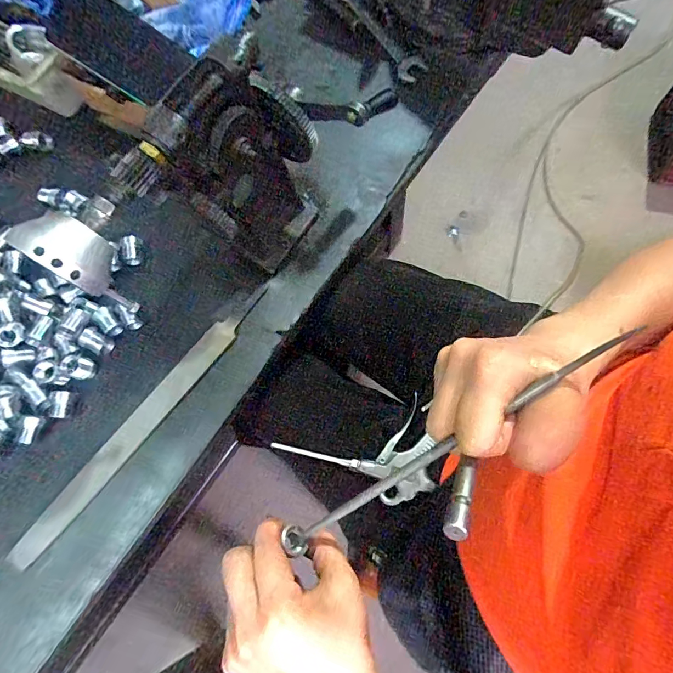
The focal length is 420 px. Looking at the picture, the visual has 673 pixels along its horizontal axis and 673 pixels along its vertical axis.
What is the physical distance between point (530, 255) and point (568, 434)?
3.050ft

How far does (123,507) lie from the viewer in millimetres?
376

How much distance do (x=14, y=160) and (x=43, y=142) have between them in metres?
0.036

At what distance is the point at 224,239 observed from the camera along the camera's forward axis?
1.348ft

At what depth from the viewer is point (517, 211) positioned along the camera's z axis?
3.437 ft

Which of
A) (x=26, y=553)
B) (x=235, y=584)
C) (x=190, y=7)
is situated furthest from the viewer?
(x=190, y=7)

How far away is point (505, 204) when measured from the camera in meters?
1.052

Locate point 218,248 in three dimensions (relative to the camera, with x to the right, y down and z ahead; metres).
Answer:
(-0.112, -0.085, 0.413)

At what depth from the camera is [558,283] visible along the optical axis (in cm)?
101.2

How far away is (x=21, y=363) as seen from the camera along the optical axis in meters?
0.390

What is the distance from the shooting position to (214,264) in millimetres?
416

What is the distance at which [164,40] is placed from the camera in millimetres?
439

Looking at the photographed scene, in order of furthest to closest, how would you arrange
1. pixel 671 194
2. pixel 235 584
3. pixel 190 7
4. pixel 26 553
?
pixel 671 194 > pixel 190 7 > pixel 26 553 > pixel 235 584

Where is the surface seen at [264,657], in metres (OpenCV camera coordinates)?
(-0.037, 0.171, 0.233)

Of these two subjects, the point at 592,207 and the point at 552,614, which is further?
the point at 592,207

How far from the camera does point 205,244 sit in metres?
0.412

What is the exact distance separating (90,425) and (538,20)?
23.89 inches

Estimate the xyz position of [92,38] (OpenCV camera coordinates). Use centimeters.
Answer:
(-25.0, -30.8, 44.6)

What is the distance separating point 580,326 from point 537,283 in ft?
2.759

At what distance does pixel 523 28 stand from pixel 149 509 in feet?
2.027

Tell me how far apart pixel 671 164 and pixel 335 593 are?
1.261 meters

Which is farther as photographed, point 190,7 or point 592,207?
point 592,207

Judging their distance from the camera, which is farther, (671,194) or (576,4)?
(671,194)
